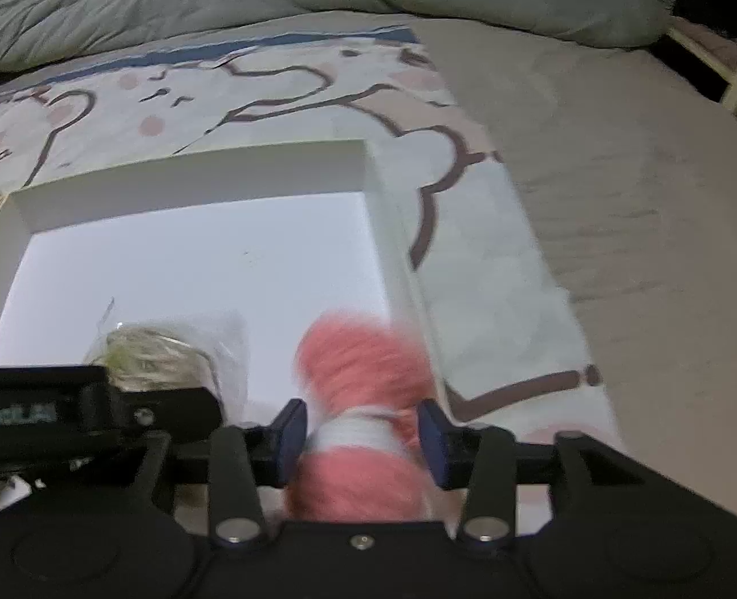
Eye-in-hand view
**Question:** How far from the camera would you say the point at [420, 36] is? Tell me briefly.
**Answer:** Close to 581 millimetres.

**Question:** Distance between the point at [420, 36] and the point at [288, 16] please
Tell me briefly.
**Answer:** About 237 millimetres apart.

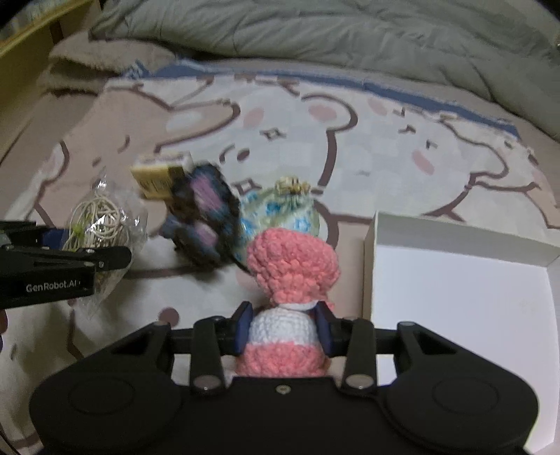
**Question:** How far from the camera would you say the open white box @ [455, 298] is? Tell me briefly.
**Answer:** Close to 227 millimetres.

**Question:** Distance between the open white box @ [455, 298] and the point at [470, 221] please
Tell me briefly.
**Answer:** About 117 millimetres apart.

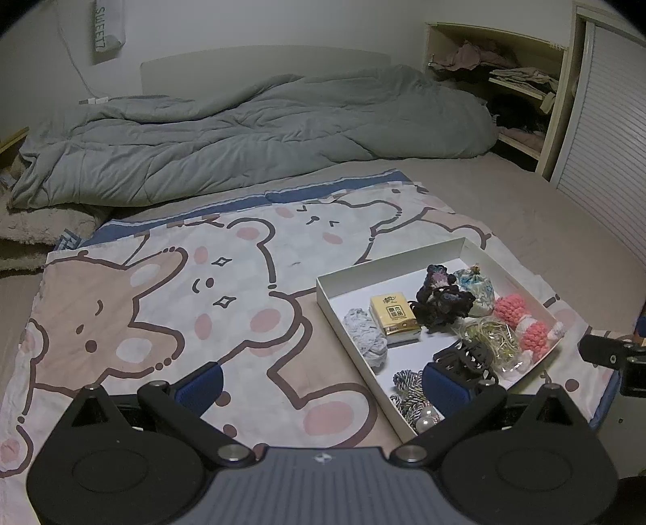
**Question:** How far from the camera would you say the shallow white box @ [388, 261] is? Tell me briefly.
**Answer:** Close to 484 millimetres.

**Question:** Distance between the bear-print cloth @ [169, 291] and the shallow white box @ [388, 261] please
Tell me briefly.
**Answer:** About 371 millimetres apart.

